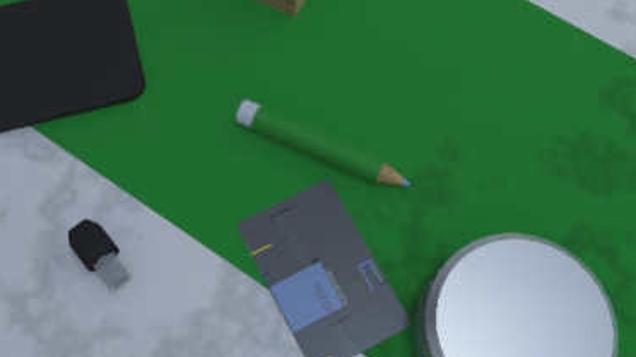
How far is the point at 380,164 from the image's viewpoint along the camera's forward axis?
1.107 feet

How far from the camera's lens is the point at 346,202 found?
0.344 metres

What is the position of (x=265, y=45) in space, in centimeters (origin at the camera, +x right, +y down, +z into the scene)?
(-2.9, -7.5, 37.5)

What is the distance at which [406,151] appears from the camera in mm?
355

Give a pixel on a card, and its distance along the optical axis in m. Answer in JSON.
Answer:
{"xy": [322, 277], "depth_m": 0.328}

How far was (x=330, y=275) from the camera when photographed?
0.329m

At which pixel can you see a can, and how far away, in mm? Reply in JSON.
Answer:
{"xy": [517, 332], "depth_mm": 288}

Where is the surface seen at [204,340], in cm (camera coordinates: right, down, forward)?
(-5.5, 7.9, 31.6)

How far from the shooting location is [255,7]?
384 mm

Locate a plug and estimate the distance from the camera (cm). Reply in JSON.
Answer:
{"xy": [98, 253], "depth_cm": 31.5}

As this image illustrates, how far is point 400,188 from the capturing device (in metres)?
0.347

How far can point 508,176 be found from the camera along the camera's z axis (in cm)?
35.2

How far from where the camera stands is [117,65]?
358 millimetres
